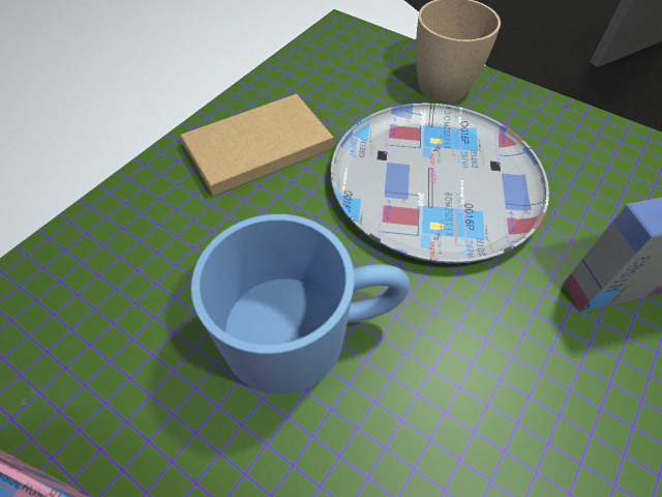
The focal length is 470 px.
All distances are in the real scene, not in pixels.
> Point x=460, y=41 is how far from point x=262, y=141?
15.1 cm
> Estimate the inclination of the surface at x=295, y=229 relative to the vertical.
2°
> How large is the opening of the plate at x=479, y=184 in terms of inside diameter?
13.8 cm
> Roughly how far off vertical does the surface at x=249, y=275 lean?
3°
